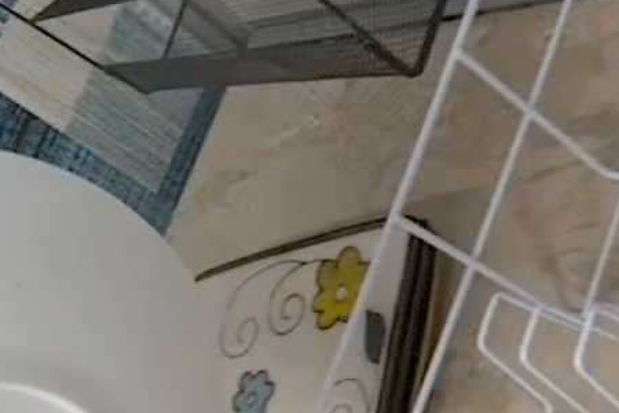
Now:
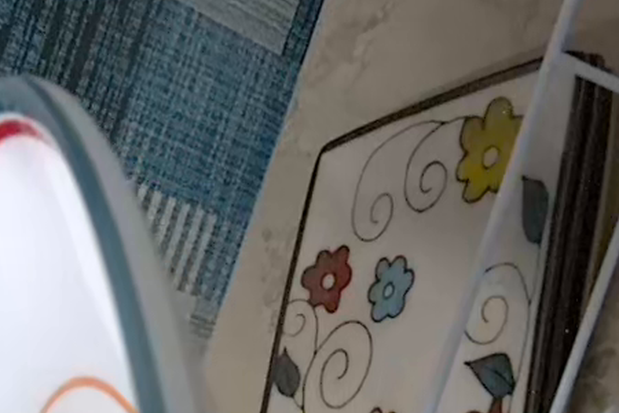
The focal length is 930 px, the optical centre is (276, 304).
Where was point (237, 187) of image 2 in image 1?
hidden
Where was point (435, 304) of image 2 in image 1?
[291, 411]
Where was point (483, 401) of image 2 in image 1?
out of view
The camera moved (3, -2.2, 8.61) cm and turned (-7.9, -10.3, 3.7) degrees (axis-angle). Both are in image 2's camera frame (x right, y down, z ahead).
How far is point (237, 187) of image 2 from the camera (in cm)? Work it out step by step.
Match in image 1: hidden, so can't triangulate
Depth by eye ≈ 82.6 cm
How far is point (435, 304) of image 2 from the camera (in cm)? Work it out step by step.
Match in image 1: (291, 411)
Lens distortion: small, but non-square pixels can throw off triangulation
Depth by eye ≈ 47.1 cm
